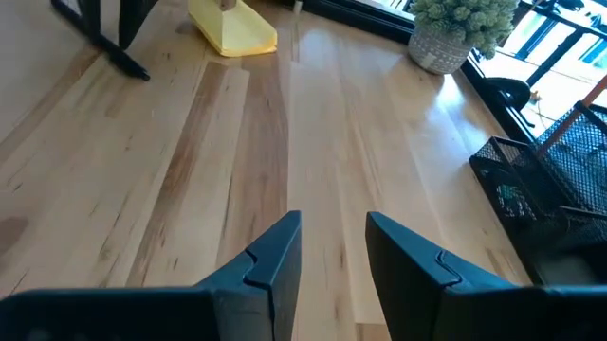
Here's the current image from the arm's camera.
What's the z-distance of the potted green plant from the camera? 426 mm.
